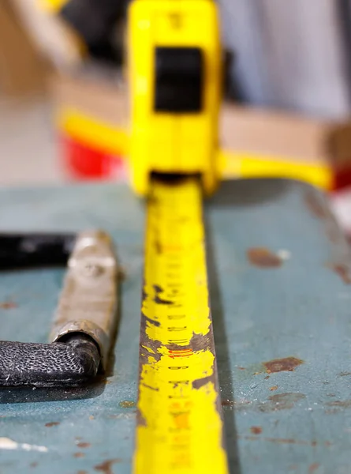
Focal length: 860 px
Checking: how far is the surface at (148,180) from my camera right now? Measure in meters.
=> 0.391 m
the depth at the tape measure at (177,341)? Measure in meters.
=> 0.301 m
Tell me how far into the scene the surface at (251,246) sits, measured from the camera. Measure in meters.
=> 0.365 m
How far is the tape measure at (177,341) away from the surface at (1,305)? Measure in meters.
=> 0.073 m
